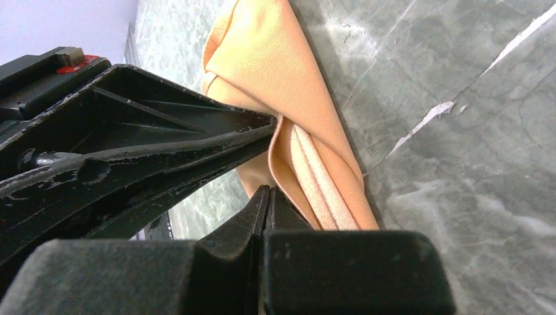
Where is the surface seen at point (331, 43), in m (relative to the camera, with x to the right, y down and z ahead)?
(0.022, -0.052, 0.130)

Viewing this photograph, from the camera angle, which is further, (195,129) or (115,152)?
(195,129)

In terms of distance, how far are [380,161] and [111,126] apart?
11.4 centimetres

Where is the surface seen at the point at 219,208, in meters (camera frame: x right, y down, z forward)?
(-0.051, 0.042, 0.230)

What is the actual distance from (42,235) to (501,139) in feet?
0.48

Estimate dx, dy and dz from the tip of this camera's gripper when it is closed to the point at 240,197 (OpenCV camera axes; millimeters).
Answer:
(-24, 10, 53)

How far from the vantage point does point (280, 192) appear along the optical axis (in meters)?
0.13

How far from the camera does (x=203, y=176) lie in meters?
0.13

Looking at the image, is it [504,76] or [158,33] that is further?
[158,33]

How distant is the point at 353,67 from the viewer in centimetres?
12.0

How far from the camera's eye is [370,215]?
10.9cm

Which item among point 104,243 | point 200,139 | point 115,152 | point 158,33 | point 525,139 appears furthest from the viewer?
point 158,33

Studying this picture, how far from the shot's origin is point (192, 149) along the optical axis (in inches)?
4.53

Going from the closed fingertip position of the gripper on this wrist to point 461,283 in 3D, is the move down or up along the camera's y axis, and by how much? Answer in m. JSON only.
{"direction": "down", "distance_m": 0.021}

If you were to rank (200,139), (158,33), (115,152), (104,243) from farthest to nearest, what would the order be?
1. (158,33)
2. (200,139)
3. (115,152)
4. (104,243)

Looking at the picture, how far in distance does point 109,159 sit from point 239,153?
0.05 metres

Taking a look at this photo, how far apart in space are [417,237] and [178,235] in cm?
33.1

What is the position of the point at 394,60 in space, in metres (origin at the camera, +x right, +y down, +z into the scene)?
(0.041, -0.035, 0.105)

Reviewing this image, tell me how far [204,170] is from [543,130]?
0.12 m

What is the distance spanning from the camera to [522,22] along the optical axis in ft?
0.25

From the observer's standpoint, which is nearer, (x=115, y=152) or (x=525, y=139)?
(x=525, y=139)

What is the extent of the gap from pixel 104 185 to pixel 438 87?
118 mm

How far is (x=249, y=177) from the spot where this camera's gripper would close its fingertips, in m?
0.02

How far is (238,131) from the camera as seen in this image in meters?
0.13

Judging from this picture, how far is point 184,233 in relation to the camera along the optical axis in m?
0.30

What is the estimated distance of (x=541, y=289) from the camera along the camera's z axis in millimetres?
73

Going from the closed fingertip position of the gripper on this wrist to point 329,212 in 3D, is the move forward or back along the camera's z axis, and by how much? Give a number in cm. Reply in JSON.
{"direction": "back", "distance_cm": 3.4}
